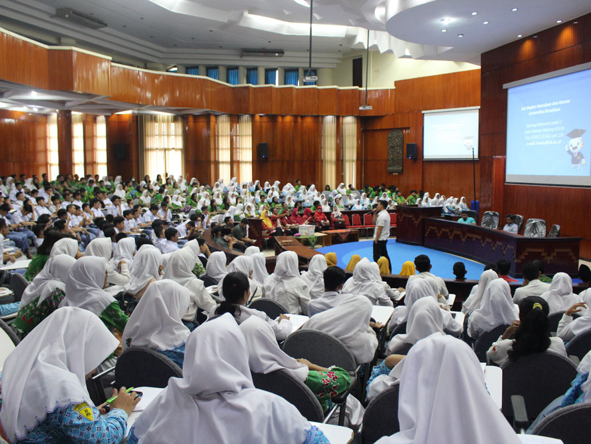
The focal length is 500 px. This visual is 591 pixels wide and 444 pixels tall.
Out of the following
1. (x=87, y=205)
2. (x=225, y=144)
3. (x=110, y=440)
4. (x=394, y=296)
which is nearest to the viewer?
(x=110, y=440)

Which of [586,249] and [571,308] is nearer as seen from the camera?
[571,308]

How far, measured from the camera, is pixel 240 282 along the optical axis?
3.06 m

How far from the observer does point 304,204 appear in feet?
48.6

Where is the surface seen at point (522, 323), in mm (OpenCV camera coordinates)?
(1251, 561, 2734)

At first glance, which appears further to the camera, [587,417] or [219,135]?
[219,135]

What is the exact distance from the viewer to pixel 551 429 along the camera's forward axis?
6.60ft

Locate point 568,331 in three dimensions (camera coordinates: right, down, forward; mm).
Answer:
(1986, 794, 3603)

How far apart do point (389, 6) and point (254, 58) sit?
45.5 ft

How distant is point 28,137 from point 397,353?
20155mm

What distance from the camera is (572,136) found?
31.6ft

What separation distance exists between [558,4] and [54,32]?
1539cm

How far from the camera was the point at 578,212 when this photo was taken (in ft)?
32.2

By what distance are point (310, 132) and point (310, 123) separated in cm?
38

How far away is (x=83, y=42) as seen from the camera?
1883cm

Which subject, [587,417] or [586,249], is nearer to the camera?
[587,417]

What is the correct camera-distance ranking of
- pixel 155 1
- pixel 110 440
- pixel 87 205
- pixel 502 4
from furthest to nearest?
pixel 155 1 → pixel 87 205 → pixel 502 4 → pixel 110 440

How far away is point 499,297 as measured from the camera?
361 cm

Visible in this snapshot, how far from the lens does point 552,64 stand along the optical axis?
33.4 ft

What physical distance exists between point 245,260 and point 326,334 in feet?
9.53

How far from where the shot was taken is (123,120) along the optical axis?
2037 cm

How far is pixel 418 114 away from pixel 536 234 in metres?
10.1

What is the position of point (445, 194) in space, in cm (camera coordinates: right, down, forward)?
(541, -98, 1788)
